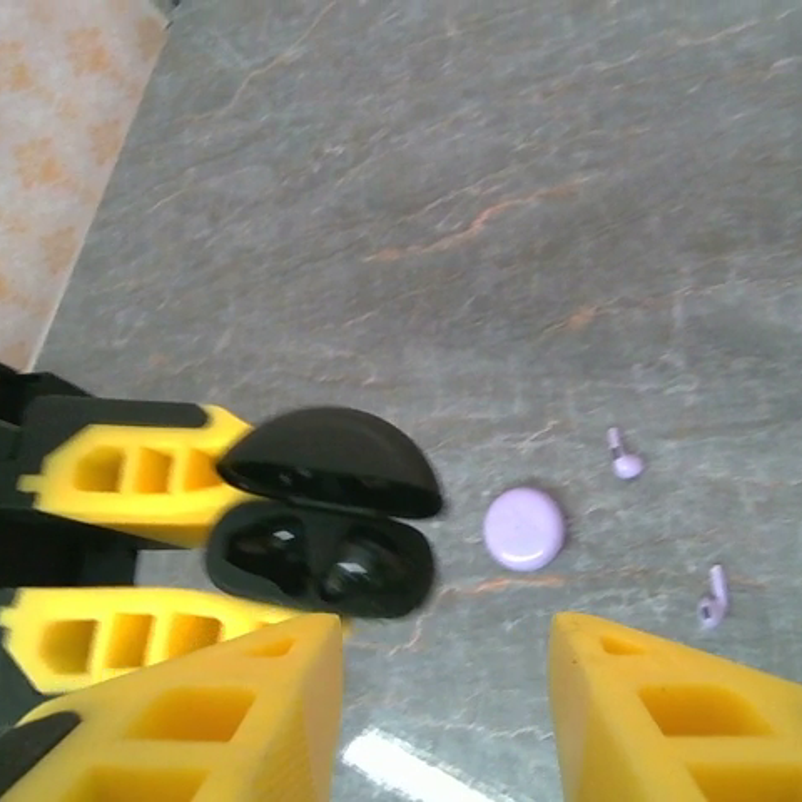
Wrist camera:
Depth of the lavender disc at (523, 527) from the viewer?
(a) 39 cm
(b) 64 cm
Answer: (a) 39 cm
Estimate how much forward motion is left before the fingertips draw even with the black charging case at (323, 552).
(a) 7 cm
(b) 4 cm
Answer: (b) 4 cm
Which direction, left or right, aligns the end effector with the lavender disc at (523, 527)?
(a) left
(b) right
Answer: (b) right
